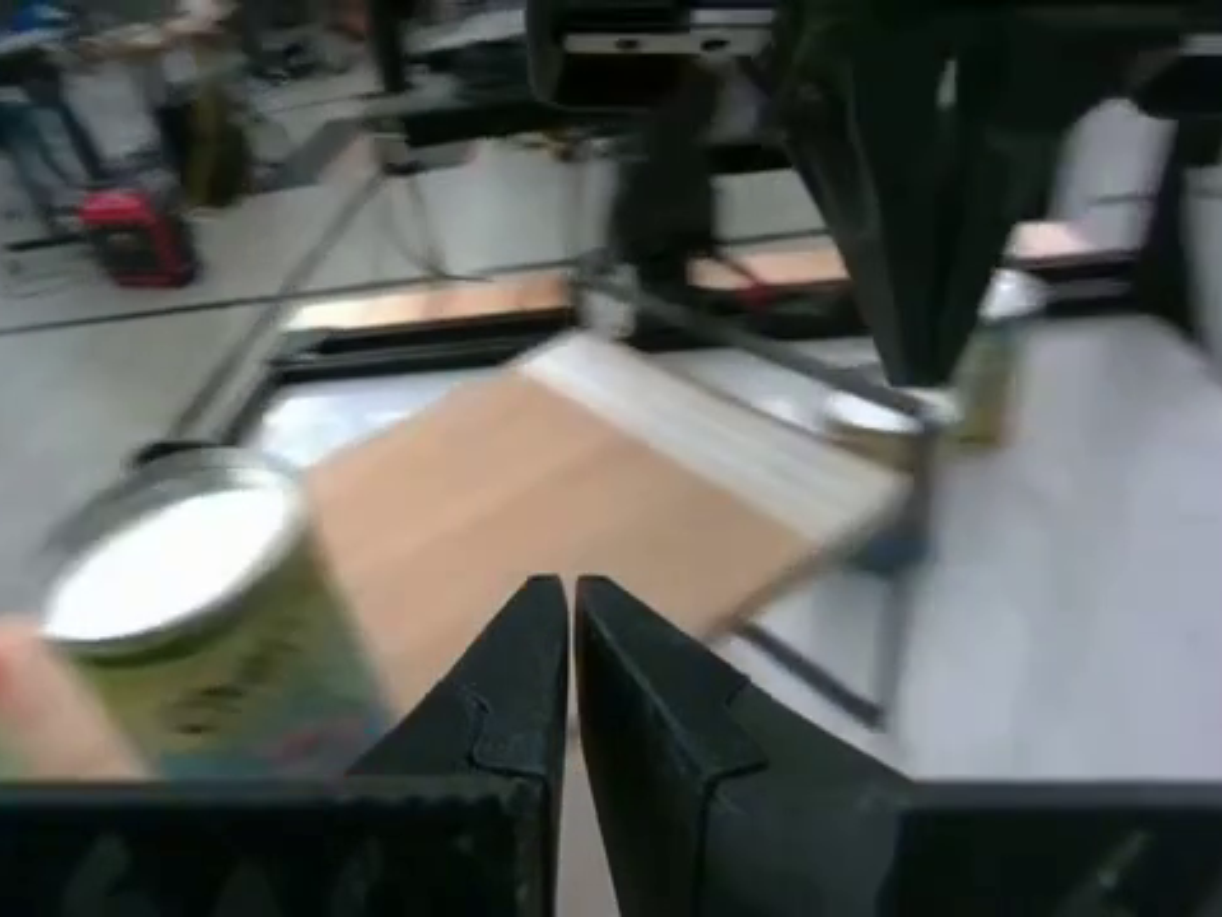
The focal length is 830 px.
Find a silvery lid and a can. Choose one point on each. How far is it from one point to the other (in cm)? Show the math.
Silvery lid: at (166, 546), depth ≈ 19.1 cm
Can: at (199, 625), depth ≈ 17.2 cm
Difference across the image ≈ 2.1 cm
Depth difference = 19.1 - 17.2 = 1.9 cm
Straight-line distance = √(difference across the image² + depth difference²) = √(2.1² + 1.9²) = 2.8 cm
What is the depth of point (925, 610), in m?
0.435
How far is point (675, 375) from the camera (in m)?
0.390
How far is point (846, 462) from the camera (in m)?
0.316
